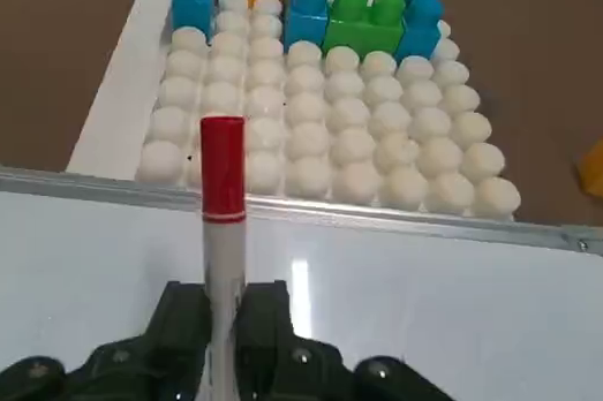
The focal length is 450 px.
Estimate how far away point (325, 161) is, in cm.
29.4
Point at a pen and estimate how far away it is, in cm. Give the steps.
Position in the image: (220, 229)
Endpoints: (205, 276), (245, 276)
Apparent size = 245 - 205 = 40 px
Physical size ~ 1.2 cm
Distance = focal length * physical size / apparent size = 450 * 1.2 / 40 = 13.5 cm
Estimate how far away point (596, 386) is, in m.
0.229
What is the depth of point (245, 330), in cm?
11.7
